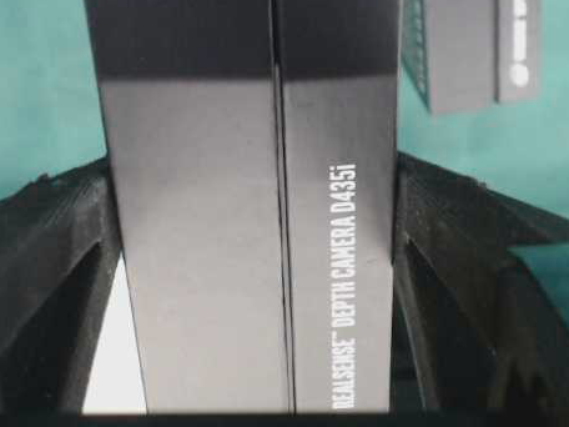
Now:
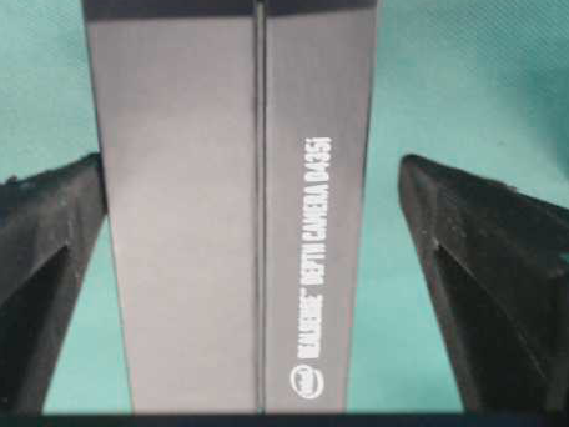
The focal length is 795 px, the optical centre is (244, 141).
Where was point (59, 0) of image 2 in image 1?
out of view
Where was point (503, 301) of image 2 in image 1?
on the gripper
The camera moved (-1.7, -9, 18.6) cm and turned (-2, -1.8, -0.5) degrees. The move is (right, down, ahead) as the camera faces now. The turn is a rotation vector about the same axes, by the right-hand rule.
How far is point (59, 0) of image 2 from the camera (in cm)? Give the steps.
In image 1: out of view, so can't triangulate
Estimated depth ≈ 22.4 cm
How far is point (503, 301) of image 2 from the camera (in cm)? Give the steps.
In image 1: it moves with the camera, so can't triangulate
Estimated depth ≈ 11.1 cm
